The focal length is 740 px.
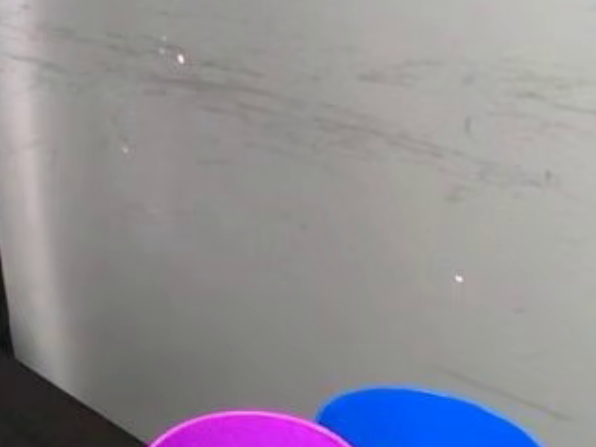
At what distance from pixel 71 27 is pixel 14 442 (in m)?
0.530

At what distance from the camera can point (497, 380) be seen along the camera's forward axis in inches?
25.31

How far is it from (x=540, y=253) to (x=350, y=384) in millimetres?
238

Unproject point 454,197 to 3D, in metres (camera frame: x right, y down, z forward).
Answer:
(0.125, -0.021, 0.619)

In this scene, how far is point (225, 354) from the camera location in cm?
83.1

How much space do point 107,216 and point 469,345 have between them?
45.8 cm

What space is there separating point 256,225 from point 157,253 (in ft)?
0.529

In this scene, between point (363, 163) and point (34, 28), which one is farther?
point (34, 28)

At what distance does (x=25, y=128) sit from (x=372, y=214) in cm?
50.8

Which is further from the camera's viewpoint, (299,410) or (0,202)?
(0,202)

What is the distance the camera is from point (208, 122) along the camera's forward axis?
0.746 meters

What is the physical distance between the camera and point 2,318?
0.931 m

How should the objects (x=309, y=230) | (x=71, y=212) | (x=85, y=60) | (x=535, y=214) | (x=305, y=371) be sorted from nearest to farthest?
(x=535, y=214)
(x=309, y=230)
(x=305, y=371)
(x=85, y=60)
(x=71, y=212)

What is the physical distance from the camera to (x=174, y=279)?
84.4cm

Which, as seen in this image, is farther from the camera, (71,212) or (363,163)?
(71,212)

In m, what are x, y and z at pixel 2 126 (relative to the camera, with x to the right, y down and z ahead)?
(-0.393, -0.131, 0.943)

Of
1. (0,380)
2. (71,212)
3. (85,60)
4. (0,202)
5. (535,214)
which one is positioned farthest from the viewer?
(0,202)

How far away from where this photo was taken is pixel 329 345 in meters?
0.737

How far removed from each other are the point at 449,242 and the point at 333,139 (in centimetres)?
13.5

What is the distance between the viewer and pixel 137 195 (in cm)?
84.0

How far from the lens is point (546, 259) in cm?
59.0

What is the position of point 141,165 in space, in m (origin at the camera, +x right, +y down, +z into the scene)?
(-0.178, -0.066, 0.821)

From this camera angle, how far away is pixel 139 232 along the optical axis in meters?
0.856
